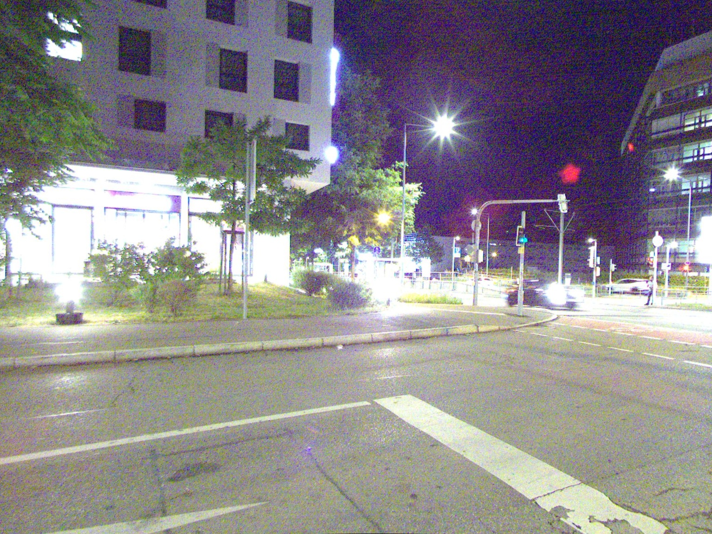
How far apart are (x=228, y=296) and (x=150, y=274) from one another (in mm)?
2611

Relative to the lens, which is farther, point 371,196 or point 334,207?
point 334,207

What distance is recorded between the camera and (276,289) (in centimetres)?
1646

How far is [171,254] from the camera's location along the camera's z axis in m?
11.6

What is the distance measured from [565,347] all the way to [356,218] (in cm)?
2358

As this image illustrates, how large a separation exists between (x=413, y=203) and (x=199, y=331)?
2790 cm

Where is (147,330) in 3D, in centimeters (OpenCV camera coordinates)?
(-361, 106, 783)

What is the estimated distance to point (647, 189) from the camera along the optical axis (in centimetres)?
5637

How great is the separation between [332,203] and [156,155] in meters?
14.1

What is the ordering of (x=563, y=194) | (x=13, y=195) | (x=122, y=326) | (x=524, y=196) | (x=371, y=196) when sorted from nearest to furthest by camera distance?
(x=122, y=326) → (x=13, y=195) → (x=524, y=196) → (x=563, y=194) → (x=371, y=196)

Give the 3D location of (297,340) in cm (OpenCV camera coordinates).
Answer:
(-102, 125, 781)

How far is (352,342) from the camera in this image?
26.8 feet

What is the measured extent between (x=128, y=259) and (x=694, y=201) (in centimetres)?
6288

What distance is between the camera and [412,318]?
1043 centimetres

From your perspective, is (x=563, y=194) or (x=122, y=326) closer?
(x=122, y=326)

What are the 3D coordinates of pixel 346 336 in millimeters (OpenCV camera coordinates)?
(-175, 1264, 8333)

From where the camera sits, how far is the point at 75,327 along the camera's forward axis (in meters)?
7.75

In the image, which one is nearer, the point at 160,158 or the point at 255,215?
the point at 255,215

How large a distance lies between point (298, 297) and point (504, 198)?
44.7 feet

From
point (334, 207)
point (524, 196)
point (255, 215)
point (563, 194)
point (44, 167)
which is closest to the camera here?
point (44, 167)

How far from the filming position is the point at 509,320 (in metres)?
12.3

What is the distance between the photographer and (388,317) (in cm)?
1035

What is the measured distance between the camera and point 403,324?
967 centimetres
